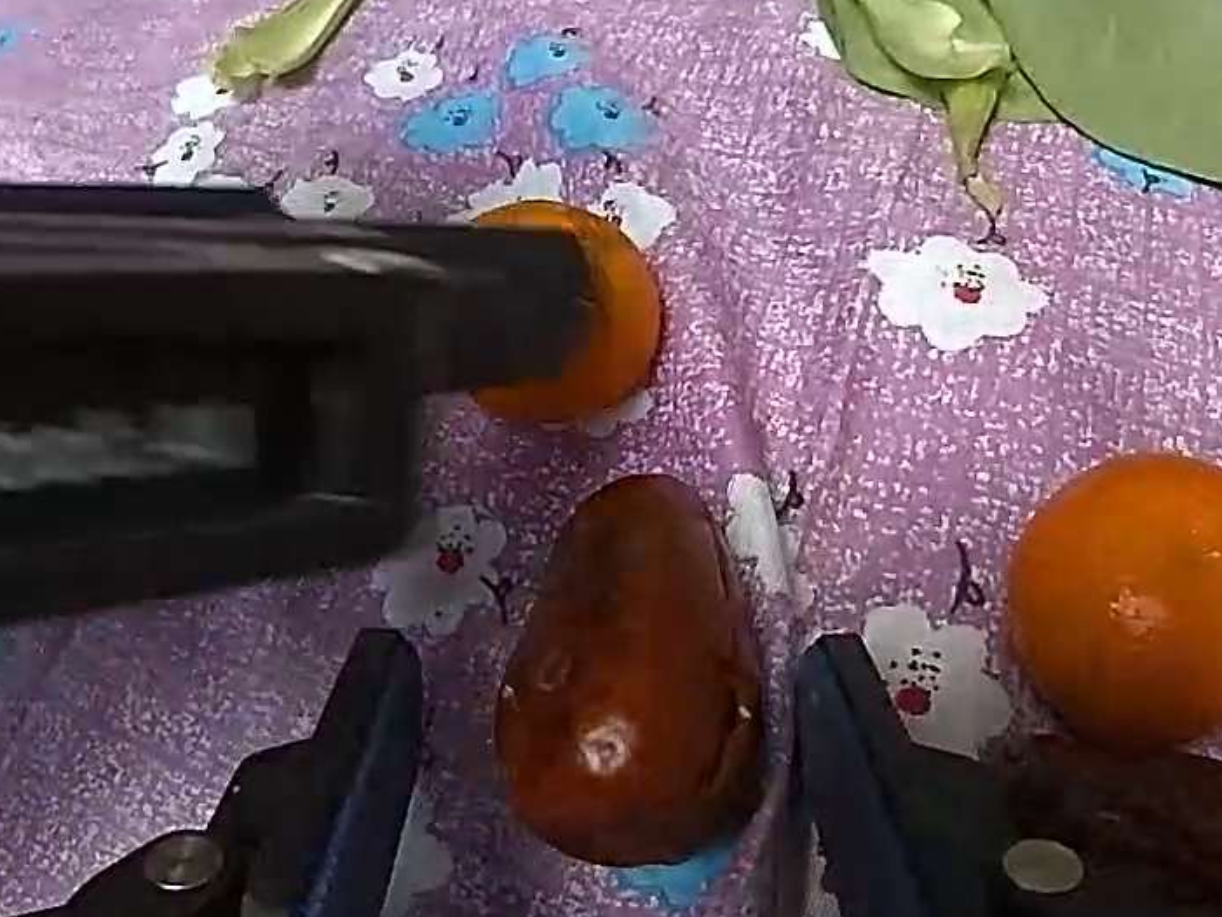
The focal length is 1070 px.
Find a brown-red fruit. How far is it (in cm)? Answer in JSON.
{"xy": [631, 679], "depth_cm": 10.4}
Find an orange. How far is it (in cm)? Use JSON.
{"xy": [1151, 595], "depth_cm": 10.0}
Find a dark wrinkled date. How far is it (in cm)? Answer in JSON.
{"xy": [1177, 827], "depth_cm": 8.7}
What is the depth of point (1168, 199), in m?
0.169
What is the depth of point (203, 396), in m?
0.059
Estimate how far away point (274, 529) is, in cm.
6.1
